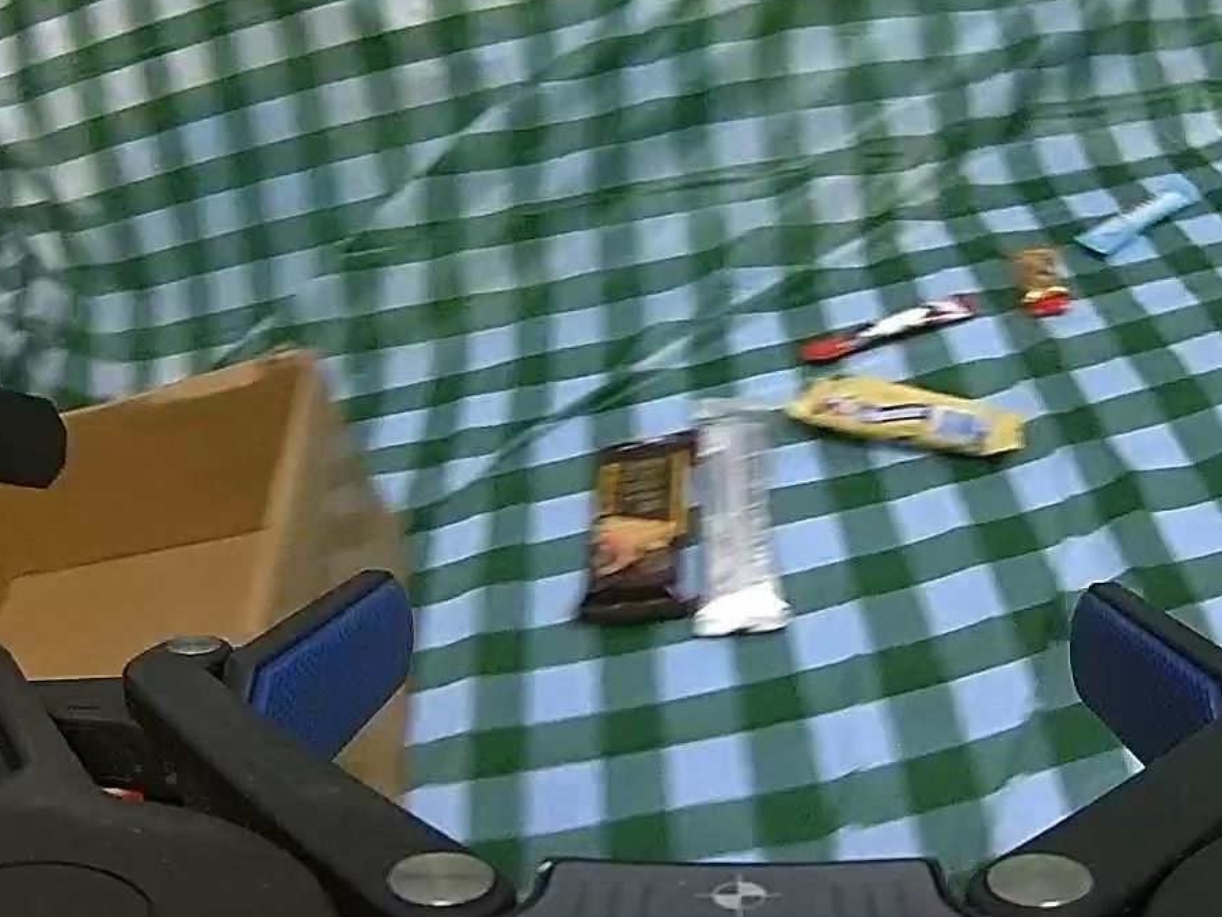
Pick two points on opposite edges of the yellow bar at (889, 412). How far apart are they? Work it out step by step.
Physical span ≈ 12.1 cm
Opposite edges: (797, 397), (1024, 434)
Span in the image = √((1024 − 797)² + (434 − 397)²) = 230 px
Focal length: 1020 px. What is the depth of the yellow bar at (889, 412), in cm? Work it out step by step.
Distance from the camera = focal length × physical span / span in the image = 1020 × 12.1 / 230 = 53.7 cm
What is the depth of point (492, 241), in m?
0.658
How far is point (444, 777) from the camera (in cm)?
39.8
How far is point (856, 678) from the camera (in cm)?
40.3
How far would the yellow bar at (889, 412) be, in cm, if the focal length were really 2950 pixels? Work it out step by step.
Distance from the camera = focal length × physical span / span in the image = 2950 × 12.1 / 230 = 155.2 cm
